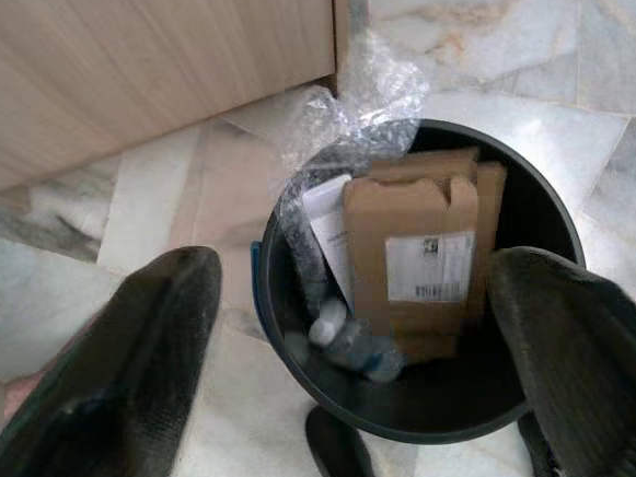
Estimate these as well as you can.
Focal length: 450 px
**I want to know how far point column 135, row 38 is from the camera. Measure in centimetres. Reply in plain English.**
47.6 centimetres or so.

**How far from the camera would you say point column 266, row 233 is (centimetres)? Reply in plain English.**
About 43.9 centimetres from the camera.

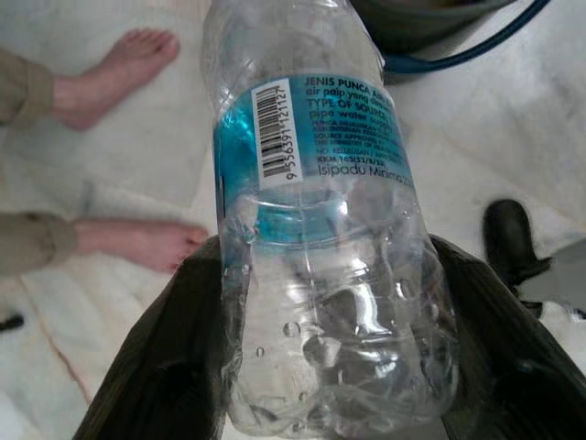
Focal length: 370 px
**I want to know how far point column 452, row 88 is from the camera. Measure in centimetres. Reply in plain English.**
60.4 centimetres or so.

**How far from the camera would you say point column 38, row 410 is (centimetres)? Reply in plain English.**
About 73.8 centimetres from the camera.

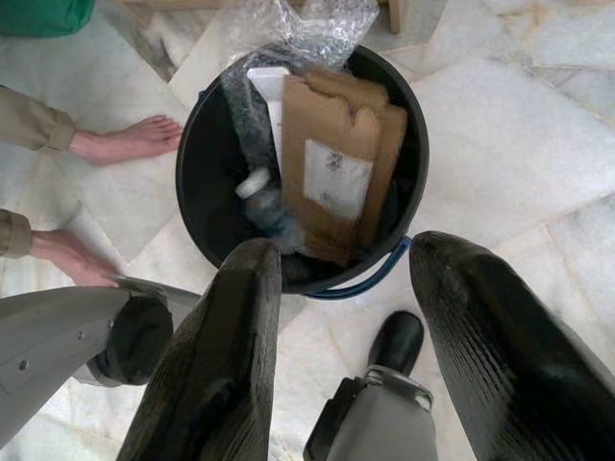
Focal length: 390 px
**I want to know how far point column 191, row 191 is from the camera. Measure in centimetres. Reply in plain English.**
48.8 centimetres or so.

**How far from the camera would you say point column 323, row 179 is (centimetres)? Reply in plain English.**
About 52.3 centimetres from the camera.

